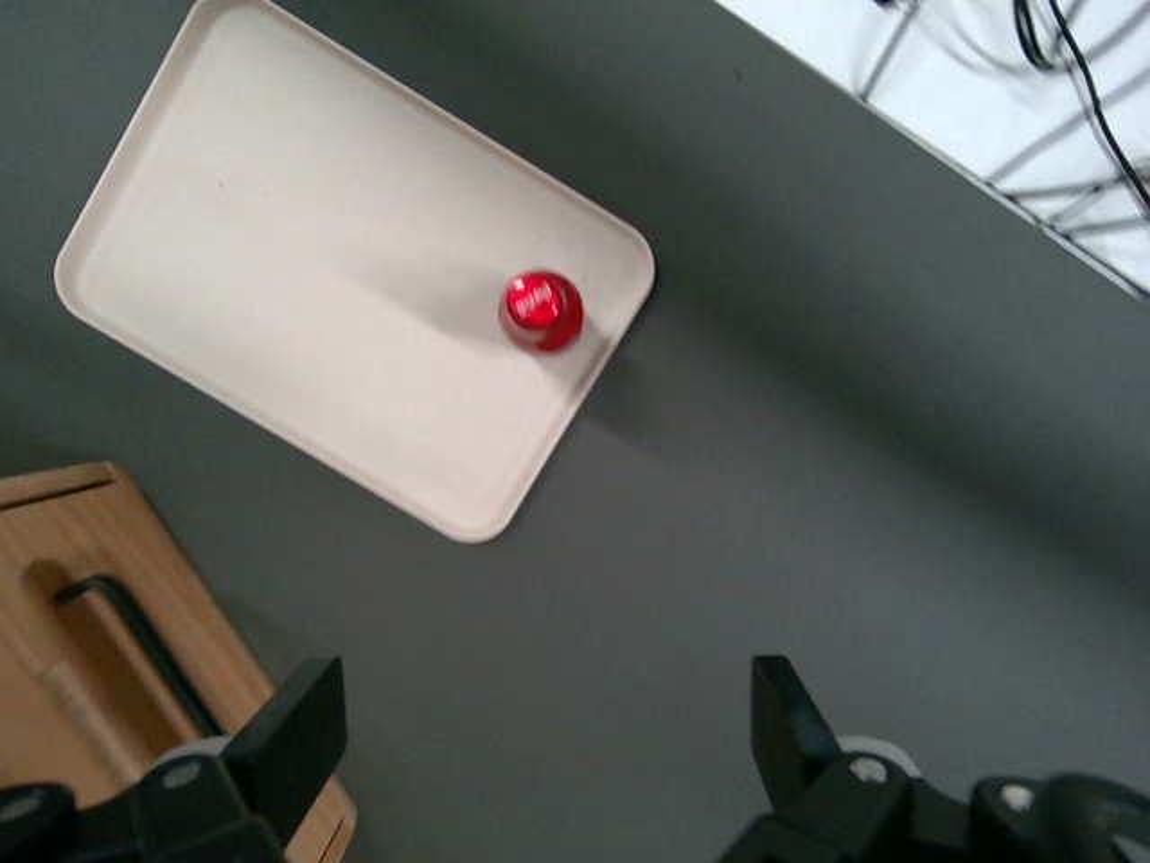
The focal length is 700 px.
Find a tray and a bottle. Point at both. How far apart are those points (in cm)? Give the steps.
Tray: at (308, 236), depth ≈ 50.6 cm
Bottle: at (541, 311), depth ≈ 37.7 cm
Offset across the image ≈ 19.6 cm
Depth offset = 50.6 - 37.7 = 12.9 cm
Distance = √(offset across the image² + depth offset²) = √(19.6² + 12.9²) = 23.5 cm
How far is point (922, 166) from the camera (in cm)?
51.8
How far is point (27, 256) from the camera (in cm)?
49.9
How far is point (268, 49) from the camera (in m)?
0.49
